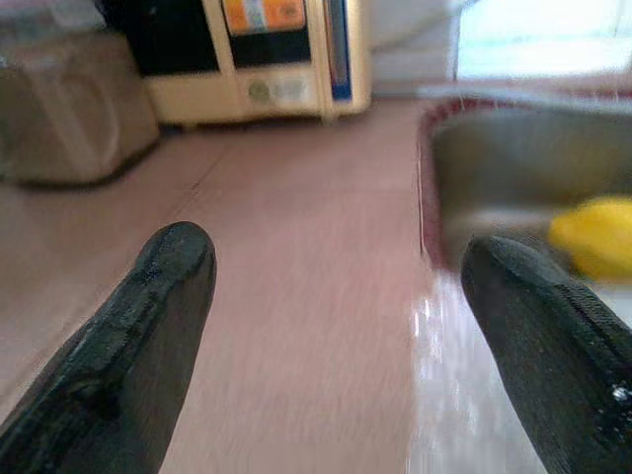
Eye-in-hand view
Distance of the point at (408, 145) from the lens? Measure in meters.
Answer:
0.36 meters.
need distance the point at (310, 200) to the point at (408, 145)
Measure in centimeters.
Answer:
12 centimeters.
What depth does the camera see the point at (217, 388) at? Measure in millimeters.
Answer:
174 millimeters.
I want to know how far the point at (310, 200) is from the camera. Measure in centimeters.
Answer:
30 centimeters.
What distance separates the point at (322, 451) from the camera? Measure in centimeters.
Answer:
15 centimeters.
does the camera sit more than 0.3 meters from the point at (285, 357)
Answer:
No.
